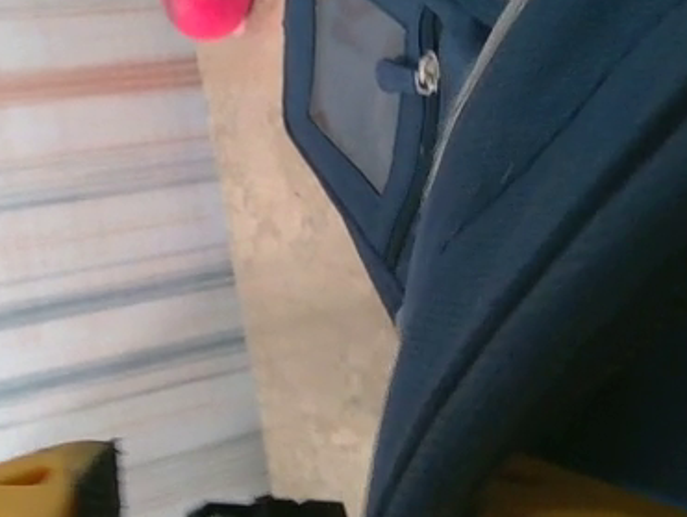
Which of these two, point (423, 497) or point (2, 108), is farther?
point (2, 108)

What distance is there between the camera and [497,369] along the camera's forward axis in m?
0.065

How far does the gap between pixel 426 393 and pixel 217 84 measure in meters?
0.648

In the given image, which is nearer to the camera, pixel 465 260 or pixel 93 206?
pixel 465 260

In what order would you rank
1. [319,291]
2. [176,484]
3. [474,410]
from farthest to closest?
[176,484]
[319,291]
[474,410]

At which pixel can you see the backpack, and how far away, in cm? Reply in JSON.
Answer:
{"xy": [567, 325], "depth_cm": 6.2}

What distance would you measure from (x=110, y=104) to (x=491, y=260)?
72.1 centimetres

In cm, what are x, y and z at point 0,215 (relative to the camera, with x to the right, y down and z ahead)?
(-33.6, -4.1, 68.1)

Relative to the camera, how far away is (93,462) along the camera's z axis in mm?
82

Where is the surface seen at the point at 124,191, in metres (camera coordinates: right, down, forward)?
(-0.228, -0.069, 0.736)

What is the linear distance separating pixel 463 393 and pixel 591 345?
0.012m

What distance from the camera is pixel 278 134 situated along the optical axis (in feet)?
1.866

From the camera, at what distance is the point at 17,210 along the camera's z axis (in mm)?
688

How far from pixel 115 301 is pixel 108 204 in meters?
0.100

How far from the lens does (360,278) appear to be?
1.632 ft

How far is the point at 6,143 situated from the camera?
0.679 meters

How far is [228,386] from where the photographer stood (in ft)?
2.608

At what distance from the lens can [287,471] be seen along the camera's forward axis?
713mm
